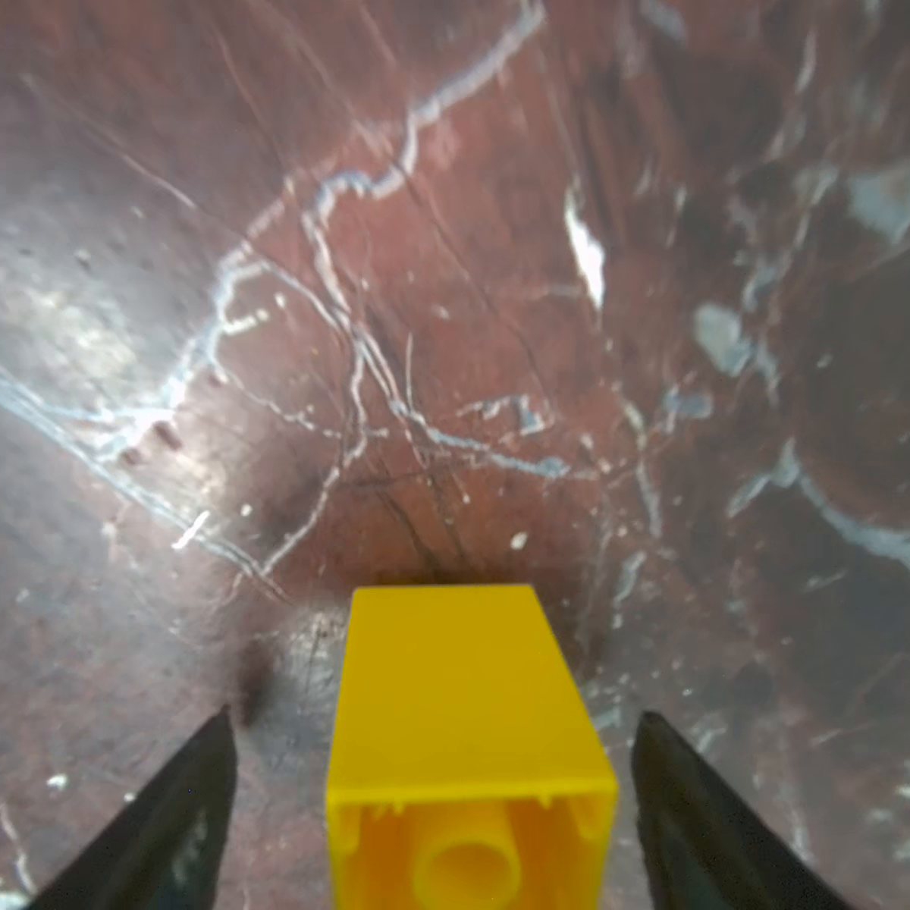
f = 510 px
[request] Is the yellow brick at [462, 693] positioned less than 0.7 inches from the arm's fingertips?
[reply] Nope.
